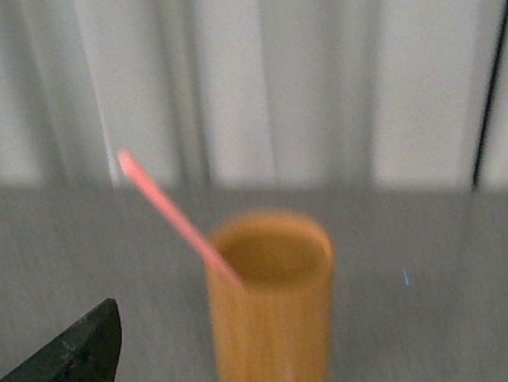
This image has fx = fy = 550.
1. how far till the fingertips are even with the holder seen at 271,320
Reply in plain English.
Looking down the gripper's axis, the fingertips are behind the holder seen at 271,320 by 161 millimetres.
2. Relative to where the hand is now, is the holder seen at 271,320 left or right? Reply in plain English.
From the hand's current position, the holder seen at 271,320 is to the left.
